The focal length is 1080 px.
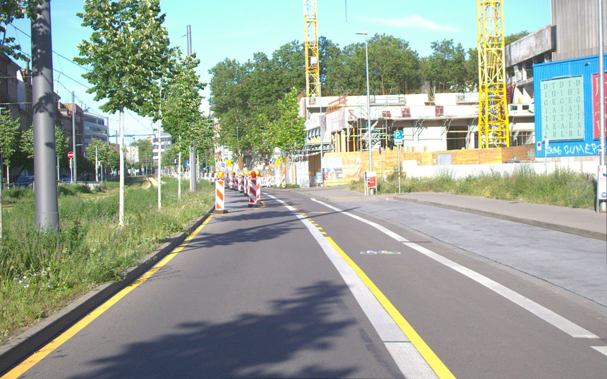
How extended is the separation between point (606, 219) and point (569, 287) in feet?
38.1

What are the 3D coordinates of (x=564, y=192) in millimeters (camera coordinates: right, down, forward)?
(8879, 224, 36618)

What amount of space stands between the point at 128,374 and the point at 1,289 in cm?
510

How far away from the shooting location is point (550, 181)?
3759cm

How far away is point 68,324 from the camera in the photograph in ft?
33.9

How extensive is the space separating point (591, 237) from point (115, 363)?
15677 millimetres

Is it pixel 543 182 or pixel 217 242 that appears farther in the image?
pixel 543 182

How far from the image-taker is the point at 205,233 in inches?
1029

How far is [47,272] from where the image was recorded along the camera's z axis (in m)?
14.2

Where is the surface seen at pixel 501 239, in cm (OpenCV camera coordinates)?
(429, 116, 2322)

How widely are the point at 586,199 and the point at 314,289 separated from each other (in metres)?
20.0

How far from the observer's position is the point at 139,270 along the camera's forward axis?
15.3m

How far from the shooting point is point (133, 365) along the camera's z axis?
8.56 metres

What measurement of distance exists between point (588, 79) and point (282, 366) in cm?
6873

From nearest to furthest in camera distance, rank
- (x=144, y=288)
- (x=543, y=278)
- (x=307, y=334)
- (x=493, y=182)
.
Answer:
(x=307, y=334)
(x=144, y=288)
(x=543, y=278)
(x=493, y=182)

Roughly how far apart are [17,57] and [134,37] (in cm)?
1056

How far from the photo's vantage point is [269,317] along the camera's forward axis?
11.3 m

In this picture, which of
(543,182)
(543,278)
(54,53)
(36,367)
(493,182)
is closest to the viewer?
(36,367)

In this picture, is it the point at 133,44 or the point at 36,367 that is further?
the point at 133,44

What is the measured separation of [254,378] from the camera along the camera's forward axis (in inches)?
318

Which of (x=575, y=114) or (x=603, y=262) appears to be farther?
(x=575, y=114)

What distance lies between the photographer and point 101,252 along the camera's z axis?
1444cm

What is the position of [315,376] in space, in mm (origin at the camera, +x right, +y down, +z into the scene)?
(102, 1423, 8103)
